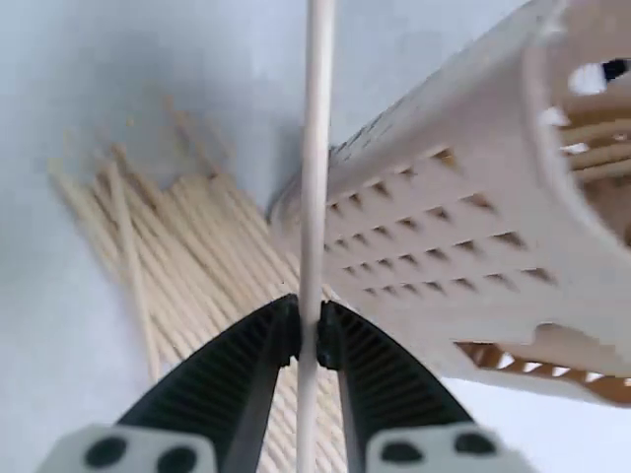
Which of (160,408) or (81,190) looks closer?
(160,408)

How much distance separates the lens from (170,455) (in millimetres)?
73

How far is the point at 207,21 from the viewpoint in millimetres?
260

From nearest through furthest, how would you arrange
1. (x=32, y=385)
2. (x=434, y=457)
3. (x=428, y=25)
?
(x=434, y=457)
(x=32, y=385)
(x=428, y=25)

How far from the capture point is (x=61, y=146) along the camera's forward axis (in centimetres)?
22.1

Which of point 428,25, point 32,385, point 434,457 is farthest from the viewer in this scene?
point 428,25

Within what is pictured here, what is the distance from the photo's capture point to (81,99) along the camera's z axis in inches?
8.93

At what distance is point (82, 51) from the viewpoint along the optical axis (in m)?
0.23

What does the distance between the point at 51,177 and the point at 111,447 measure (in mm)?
182

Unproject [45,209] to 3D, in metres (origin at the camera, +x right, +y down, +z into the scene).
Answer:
(-0.128, -0.010, 0.217)

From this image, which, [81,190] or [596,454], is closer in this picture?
[81,190]

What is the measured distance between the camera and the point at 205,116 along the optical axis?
254 millimetres

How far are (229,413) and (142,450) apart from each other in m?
0.02

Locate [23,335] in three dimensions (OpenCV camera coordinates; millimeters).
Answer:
(-134, 49, 209)

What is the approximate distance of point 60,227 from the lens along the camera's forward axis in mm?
220

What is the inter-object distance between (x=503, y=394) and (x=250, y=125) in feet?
0.86

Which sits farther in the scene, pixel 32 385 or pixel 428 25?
pixel 428 25

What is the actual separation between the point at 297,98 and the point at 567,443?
339 mm

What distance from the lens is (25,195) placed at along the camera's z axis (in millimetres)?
214

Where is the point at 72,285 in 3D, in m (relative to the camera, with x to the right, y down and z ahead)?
(-0.116, 0.027, 0.220)

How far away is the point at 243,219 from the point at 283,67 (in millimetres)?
101

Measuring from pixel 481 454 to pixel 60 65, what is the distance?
0.24 m

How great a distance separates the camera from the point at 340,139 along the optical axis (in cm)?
28.8
